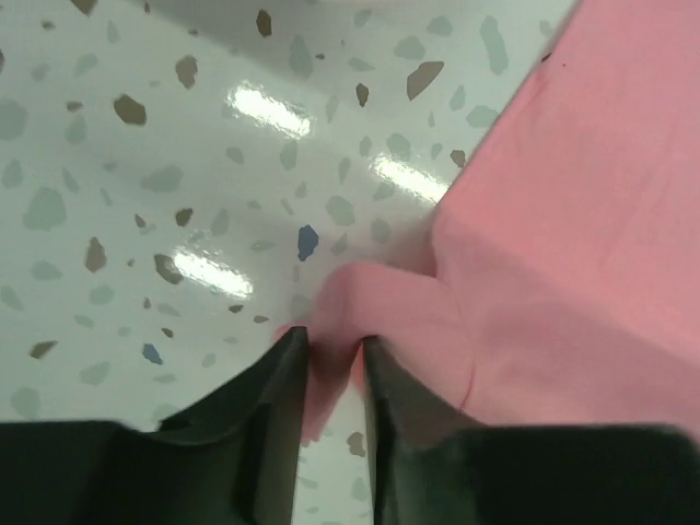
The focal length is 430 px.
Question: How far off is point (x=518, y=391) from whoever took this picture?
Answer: 28.0 cm.

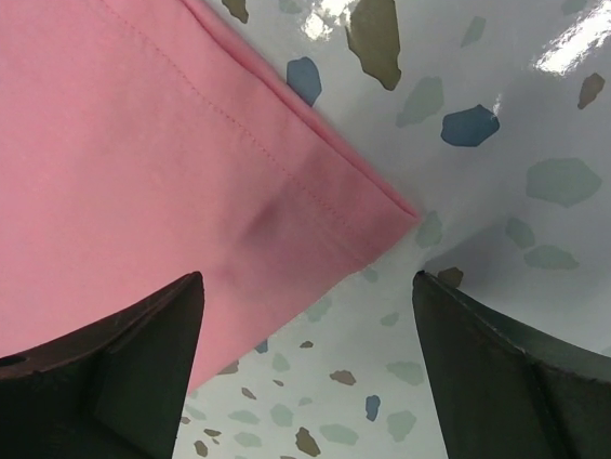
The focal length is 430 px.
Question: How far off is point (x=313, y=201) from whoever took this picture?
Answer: 14.7 cm.

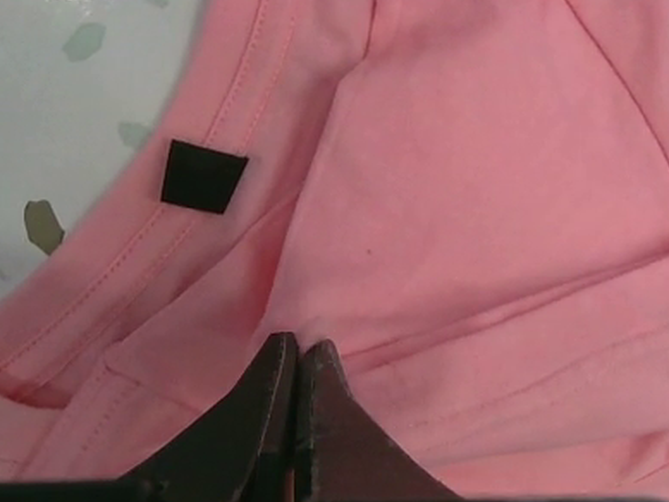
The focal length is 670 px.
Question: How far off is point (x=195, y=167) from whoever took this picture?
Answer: 16.9 cm.

